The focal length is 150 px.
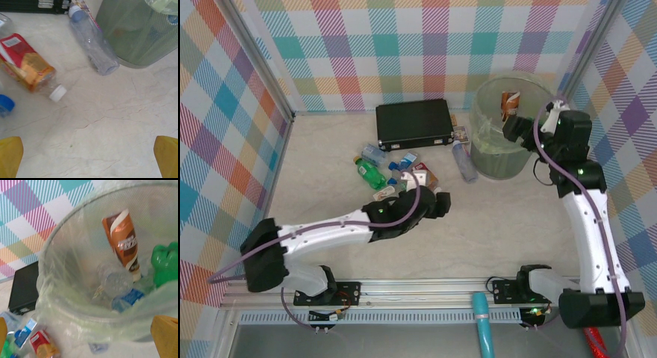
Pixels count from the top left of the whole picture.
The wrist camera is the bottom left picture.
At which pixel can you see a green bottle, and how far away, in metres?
(170,263), 0.257 metres

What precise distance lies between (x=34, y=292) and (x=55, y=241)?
0.31 meters

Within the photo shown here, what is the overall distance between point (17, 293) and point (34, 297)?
3.95 inches

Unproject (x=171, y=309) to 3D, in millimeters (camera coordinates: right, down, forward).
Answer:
(78, 39, 144)

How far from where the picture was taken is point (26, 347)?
0.45 m

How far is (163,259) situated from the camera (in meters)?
0.27

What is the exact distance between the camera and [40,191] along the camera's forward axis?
0.44 metres

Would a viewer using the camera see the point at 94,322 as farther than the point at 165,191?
No

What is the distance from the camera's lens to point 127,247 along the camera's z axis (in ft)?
1.01

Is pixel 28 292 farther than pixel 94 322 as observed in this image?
Yes

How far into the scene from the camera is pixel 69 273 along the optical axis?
1.044ft

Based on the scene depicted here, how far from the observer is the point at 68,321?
0.620 ft

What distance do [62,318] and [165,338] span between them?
5.34 inches

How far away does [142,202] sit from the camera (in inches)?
11.65

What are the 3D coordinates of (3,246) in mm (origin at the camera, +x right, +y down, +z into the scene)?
(-372, -98, 604)

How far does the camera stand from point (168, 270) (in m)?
0.26

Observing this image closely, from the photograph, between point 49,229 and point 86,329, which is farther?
point 49,229

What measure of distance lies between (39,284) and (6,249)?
1.642ft
